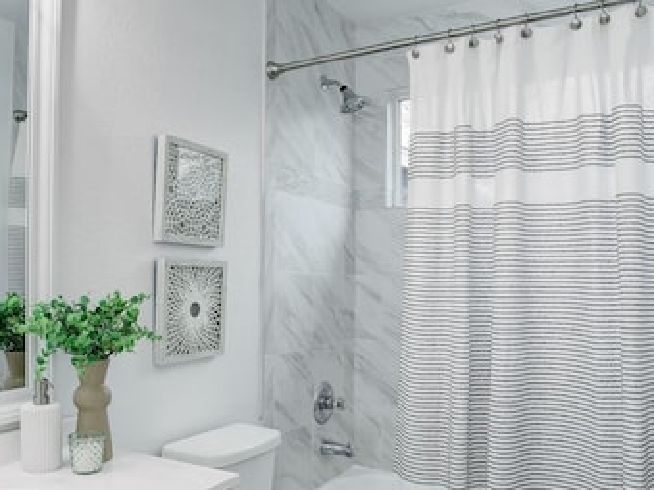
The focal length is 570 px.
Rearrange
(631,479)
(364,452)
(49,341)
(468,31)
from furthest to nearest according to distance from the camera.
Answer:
1. (364,452)
2. (468,31)
3. (631,479)
4. (49,341)

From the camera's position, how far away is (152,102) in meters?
1.68

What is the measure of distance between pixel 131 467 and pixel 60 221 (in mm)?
614

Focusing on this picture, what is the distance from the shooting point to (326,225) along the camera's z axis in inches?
105

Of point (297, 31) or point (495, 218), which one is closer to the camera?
point (495, 218)

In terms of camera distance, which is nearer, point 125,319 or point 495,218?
point 125,319

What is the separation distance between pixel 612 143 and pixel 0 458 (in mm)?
1833

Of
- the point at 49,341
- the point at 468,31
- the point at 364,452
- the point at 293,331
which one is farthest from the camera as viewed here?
the point at 364,452

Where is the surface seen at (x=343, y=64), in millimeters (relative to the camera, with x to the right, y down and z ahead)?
(71, -883, 2876)

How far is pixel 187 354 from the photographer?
175 centimetres

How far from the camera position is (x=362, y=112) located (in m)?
2.99

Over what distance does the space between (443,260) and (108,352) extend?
1136 mm

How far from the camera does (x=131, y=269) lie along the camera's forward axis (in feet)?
5.19

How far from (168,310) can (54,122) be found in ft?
2.04

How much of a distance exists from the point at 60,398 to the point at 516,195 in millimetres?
1460

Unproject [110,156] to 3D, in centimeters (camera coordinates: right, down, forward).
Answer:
(-59, -24, 153)

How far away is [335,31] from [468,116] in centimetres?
110

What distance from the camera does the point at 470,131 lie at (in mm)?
1972

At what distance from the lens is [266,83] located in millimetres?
2215

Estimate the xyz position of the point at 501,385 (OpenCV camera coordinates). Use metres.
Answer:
(0.54, 0.44, 1.83)

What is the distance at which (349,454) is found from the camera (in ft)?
8.11

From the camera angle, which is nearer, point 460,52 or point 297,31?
point 460,52

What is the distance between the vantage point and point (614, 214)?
5.78ft
